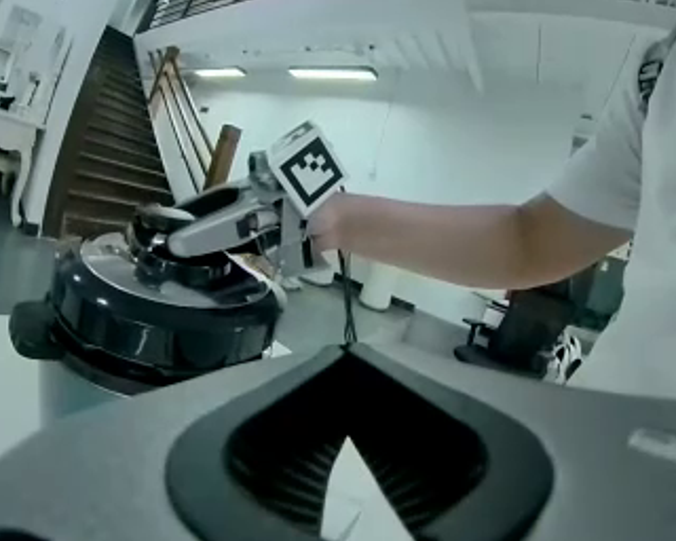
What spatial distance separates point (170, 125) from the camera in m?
3.315

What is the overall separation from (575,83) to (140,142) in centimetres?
466.8

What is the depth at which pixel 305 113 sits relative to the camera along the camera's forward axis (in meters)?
3.838

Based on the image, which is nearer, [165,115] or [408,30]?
[408,30]

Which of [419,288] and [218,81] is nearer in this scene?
[419,288]

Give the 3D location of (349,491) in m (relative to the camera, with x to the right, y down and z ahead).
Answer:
(0.017, 0.330, 0.449)

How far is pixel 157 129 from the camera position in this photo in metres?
3.407

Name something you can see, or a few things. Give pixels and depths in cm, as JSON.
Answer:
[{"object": "cooker", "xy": [146, 315], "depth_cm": 24.0}]

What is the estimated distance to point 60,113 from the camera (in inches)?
63.27

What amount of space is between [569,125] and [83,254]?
360.4cm

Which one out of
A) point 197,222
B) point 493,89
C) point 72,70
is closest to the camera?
point 197,222

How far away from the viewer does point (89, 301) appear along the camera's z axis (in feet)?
0.737

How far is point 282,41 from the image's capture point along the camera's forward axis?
3150mm

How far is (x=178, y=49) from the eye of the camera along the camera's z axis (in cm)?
346.9

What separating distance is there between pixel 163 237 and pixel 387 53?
3.595m

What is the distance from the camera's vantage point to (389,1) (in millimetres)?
2052

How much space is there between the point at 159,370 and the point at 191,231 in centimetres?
12.4

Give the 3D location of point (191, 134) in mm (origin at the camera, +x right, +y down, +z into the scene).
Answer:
(-1667, -1473, 3146)
